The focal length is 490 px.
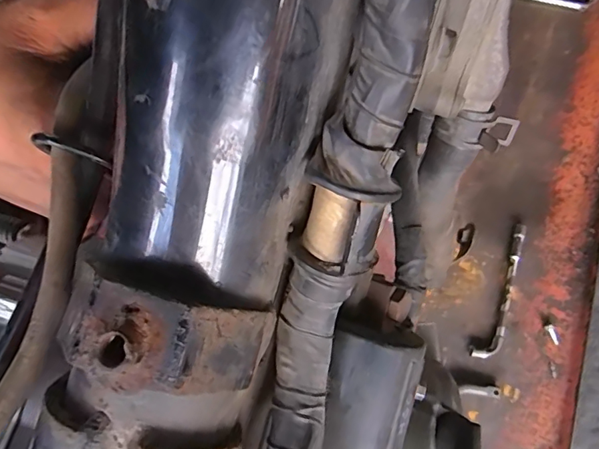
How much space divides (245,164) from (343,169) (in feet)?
0.074

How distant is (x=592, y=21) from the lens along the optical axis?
25.70 inches

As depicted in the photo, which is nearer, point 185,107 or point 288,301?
point 185,107

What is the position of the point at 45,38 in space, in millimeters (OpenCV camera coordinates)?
(-91, -66, 181)

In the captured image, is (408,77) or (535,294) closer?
(408,77)

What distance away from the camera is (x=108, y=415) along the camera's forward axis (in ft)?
0.404

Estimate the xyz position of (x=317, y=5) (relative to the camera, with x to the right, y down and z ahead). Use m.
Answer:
(0.004, -0.045, 0.100)

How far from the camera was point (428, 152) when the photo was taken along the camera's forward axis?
0.556ft

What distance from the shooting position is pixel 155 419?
0.123 meters

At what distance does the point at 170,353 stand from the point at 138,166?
42 millimetres

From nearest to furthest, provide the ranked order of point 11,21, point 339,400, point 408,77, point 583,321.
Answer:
point 408,77, point 339,400, point 11,21, point 583,321

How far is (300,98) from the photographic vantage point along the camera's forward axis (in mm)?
109

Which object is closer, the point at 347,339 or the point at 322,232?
the point at 322,232

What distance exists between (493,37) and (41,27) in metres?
0.153

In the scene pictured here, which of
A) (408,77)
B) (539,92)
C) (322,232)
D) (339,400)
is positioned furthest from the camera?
(539,92)

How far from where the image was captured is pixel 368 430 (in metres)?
0.144

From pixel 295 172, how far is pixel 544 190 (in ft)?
1.894

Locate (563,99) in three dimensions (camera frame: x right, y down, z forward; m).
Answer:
(0.348, -0.165, 0.632)

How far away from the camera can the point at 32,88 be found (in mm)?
171

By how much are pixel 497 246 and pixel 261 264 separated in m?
0.542

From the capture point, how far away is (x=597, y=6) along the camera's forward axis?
656mm

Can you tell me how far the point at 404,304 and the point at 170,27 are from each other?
0.336ft

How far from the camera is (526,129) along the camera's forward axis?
0.615m
